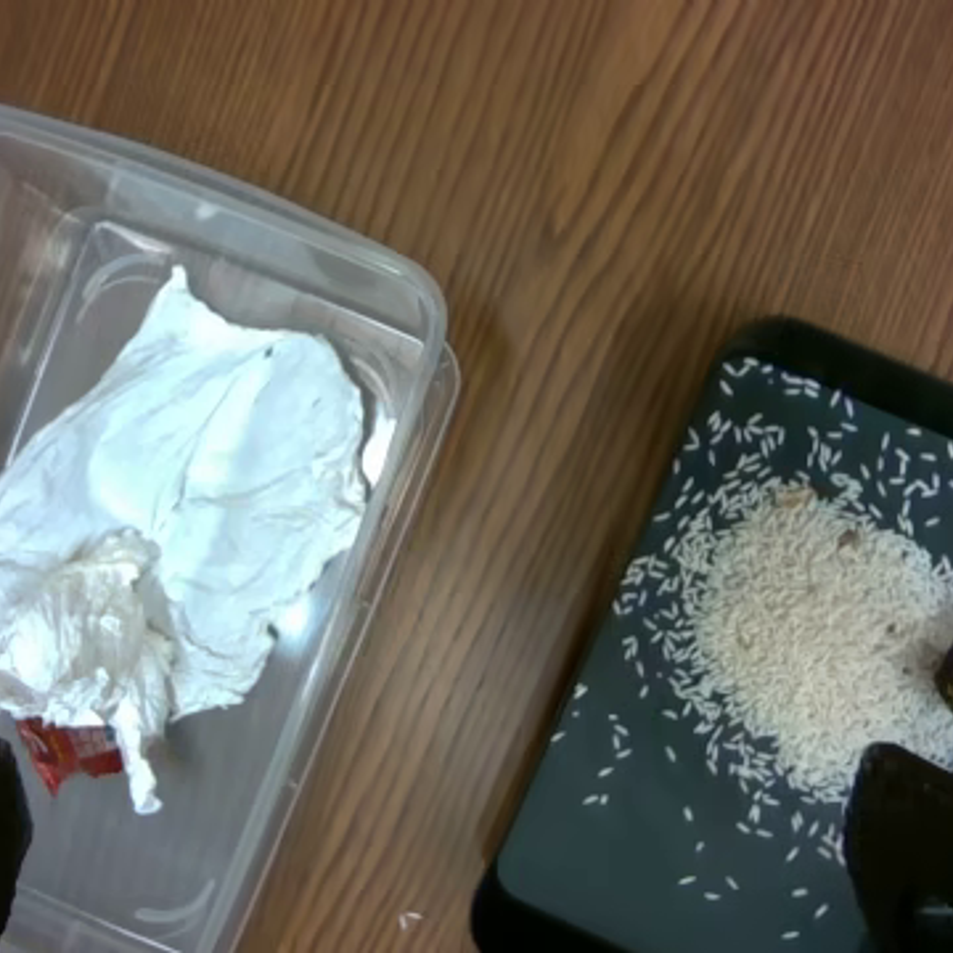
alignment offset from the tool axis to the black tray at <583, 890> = Right: 2.5 inches / down: 9.5 inches.
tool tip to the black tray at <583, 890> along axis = 7.3 inches.
